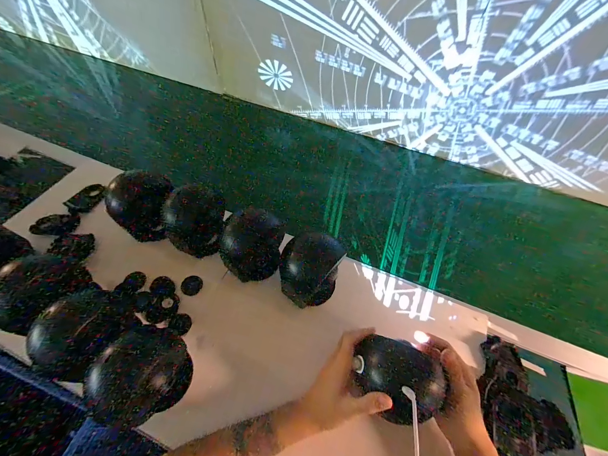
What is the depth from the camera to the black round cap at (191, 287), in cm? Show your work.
Edge pixels: (180, 285), (203, 285)
Actual size parallel to the image plane: about 4.3 cm
Size in pixels = 203 - 180 = 23 px
Focal length: about 260 px
Depth = focal length * actual size / size in pixels = 260 * 4.3 / 23 = 48.6 cm
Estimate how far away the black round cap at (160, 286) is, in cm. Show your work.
Edge pixels: (148, 287), (175, 287)
Actual size parallel to the image plane: about 5.0 cm
Size in pixels = 175 - 148 = 27 px
Depth = focal length * actual size / size in pixels = 260 * 5.0 / 27 = 48.1 cm
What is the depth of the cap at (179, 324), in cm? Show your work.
Edge pixels: (186, 313), (174, 332)
Actual size parallel to the image plane: about 3.9 cm
Size in pixels = sqrt((186 - 174)^2 + (332 - 313)^2) = 22 px
Depth = focal length * actual size / size in pixels = 260 * 3.9 / 22 = 46.1 cm
